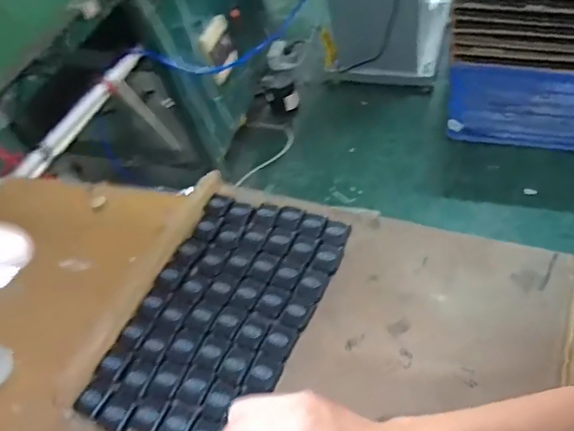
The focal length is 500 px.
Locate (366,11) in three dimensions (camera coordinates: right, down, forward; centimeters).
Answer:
(28.8, -70.0, 179.1)

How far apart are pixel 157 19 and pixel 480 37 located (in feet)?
2.926

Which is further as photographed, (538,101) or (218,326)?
(538,101)

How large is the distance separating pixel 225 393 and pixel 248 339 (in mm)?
73

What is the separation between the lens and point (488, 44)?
1.485 m

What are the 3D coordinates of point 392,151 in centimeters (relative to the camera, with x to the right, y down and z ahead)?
(38.7, -23.1, 180.1)

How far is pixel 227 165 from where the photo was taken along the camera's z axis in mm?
1747

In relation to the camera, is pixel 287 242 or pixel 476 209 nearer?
pixel 287 242

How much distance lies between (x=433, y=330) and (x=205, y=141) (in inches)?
45.55

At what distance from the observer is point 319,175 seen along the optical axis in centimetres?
179.9

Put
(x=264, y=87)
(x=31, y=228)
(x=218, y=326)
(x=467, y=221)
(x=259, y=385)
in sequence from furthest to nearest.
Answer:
(x=264, y=87), (x=467, y=221), (x=31, y=228), (x=218, y=326), (x=259, y=385)

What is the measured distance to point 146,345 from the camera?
69.1 cm

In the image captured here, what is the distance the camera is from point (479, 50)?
1503mm

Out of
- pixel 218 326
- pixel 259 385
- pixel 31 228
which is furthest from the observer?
pixel 31 228

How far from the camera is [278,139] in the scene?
1.918m

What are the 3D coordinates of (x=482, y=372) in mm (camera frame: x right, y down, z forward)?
(234, 188, 558)

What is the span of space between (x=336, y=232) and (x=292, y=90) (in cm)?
130.2

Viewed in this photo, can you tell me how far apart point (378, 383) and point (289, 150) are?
139.2cm

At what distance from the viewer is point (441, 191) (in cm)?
173.3

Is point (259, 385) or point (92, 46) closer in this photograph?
point (259, 385)

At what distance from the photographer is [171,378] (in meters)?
0.655

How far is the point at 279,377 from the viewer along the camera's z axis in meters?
0.615

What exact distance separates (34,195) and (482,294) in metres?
0.720
